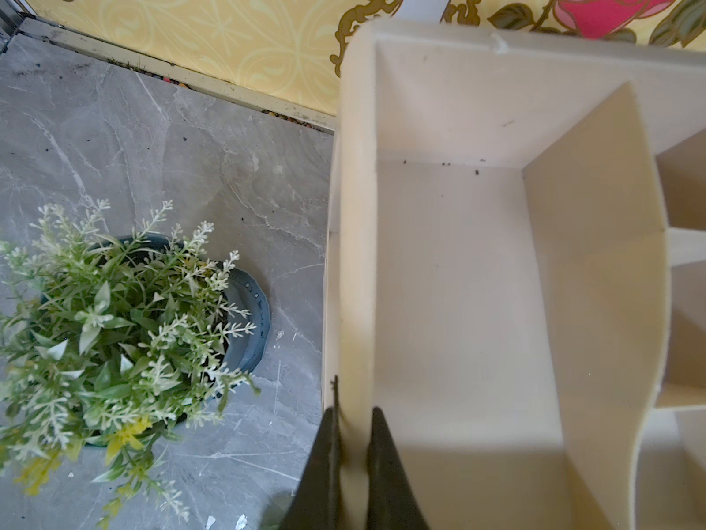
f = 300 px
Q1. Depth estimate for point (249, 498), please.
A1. 0.300 m

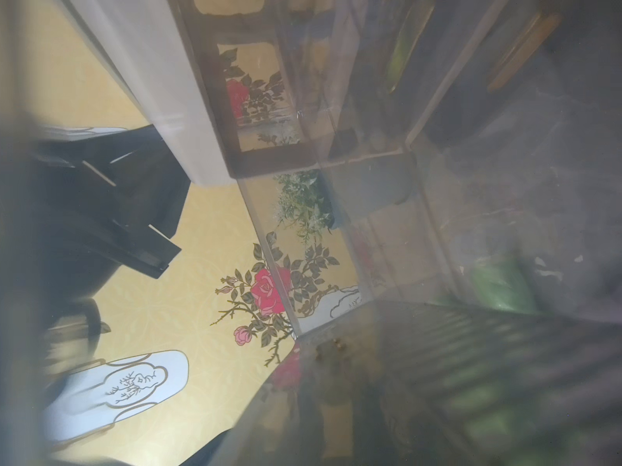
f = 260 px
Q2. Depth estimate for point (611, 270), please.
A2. 0.157 m

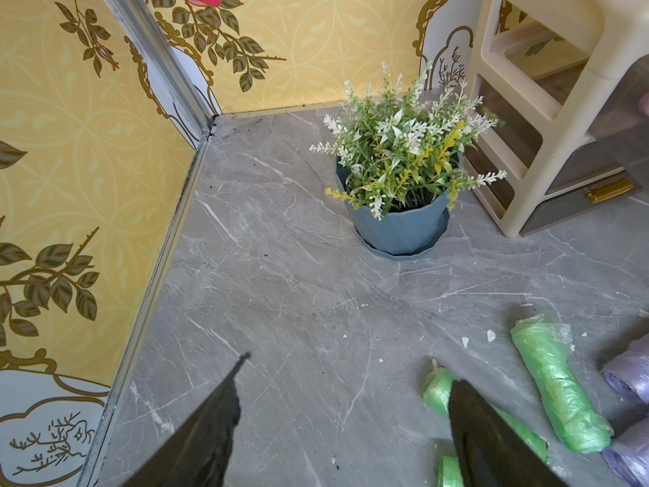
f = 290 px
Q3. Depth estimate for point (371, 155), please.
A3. 0.279 m

